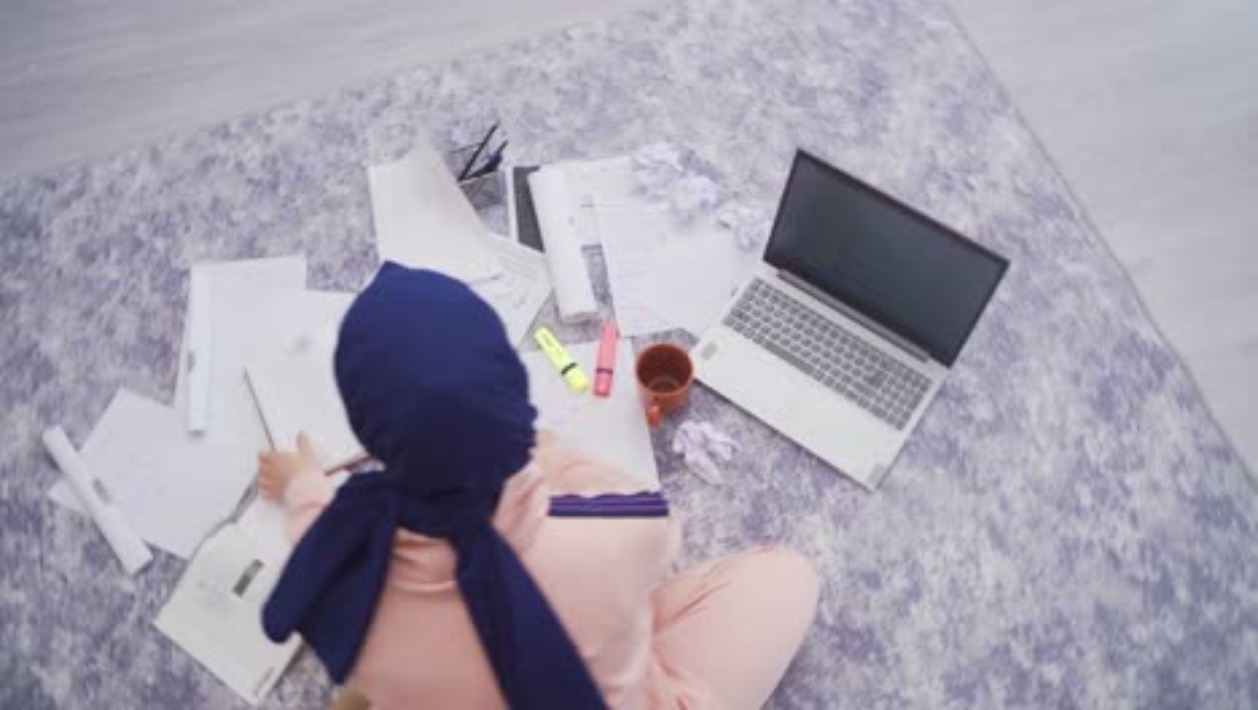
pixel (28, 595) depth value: 1.90 m
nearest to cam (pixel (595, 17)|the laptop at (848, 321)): the laptop at (848, 321)
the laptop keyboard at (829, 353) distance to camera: 2.01 m
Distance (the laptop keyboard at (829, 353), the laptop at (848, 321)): 0.06 m
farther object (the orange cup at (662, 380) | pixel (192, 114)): pixel (192, 114)
